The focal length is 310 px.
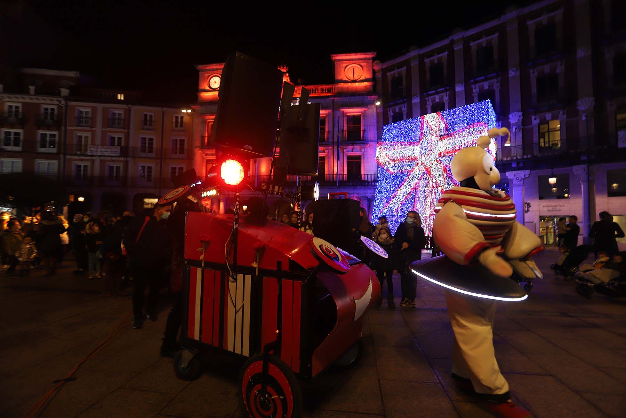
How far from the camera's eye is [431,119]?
56.0ft

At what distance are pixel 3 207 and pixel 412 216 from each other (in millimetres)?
33782

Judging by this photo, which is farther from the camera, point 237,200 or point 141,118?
point 141,118

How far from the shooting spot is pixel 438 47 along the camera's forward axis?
2481 cm

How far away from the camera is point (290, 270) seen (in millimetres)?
2215

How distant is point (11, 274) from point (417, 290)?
1111cm

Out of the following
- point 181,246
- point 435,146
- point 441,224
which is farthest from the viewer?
point 435,146

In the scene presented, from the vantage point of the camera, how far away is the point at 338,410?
7.89 ft

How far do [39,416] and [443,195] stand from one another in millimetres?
3682

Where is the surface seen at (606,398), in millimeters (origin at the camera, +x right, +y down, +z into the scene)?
(2465, 1591, 2576)

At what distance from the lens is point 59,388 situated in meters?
2.73

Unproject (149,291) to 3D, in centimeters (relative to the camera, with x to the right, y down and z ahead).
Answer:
(-248, 125, 466)

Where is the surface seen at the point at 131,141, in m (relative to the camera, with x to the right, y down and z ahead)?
(-18.17, -6.76, 30.78)

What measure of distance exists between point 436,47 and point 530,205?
1434cm

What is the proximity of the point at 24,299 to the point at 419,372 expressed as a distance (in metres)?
7.22

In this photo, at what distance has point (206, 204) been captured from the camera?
12.9 ft

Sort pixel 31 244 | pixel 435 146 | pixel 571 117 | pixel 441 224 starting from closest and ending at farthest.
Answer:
pixel 441 224 → pixel 31 244 → pixel 435 146 → pixel 571 117

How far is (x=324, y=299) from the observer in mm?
3082

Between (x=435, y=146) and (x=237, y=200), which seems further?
(x=435, y=146)

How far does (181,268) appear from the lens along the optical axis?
3.41 metres

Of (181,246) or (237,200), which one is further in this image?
(181,246)

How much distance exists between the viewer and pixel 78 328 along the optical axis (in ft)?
14.2

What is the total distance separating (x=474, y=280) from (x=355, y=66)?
27252 millimetres
